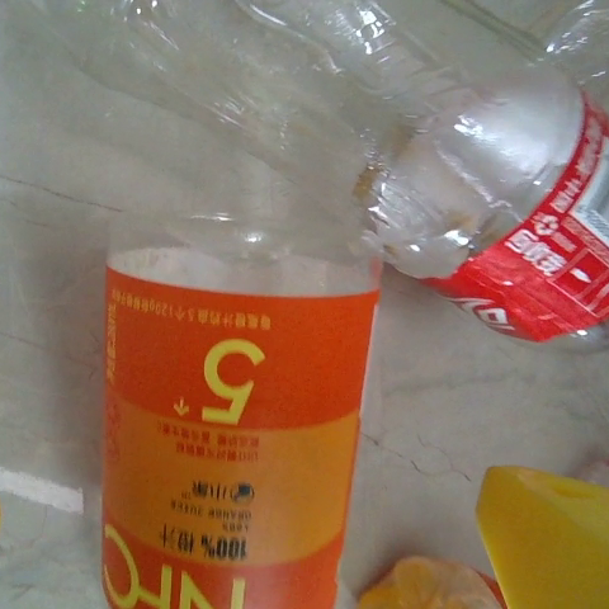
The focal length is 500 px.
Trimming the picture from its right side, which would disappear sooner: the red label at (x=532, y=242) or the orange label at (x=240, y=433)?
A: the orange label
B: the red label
B
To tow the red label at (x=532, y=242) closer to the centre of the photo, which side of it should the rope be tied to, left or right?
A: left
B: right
A
